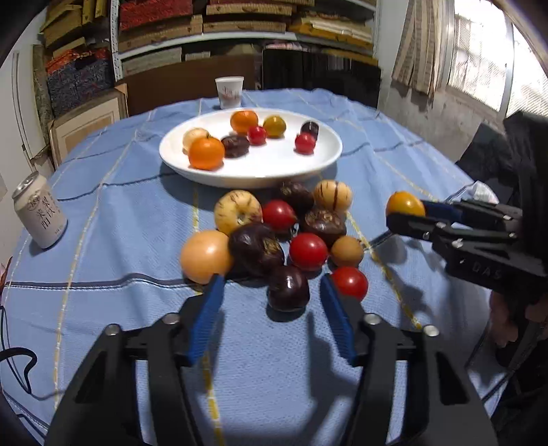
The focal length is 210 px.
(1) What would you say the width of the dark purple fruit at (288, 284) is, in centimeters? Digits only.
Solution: 2.7
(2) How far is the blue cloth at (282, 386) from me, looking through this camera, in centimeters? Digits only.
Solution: 10.4
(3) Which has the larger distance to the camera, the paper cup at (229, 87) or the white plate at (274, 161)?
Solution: paper cup
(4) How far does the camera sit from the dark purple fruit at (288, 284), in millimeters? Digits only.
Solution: 133
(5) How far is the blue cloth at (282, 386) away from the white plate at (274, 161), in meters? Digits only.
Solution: 0.249
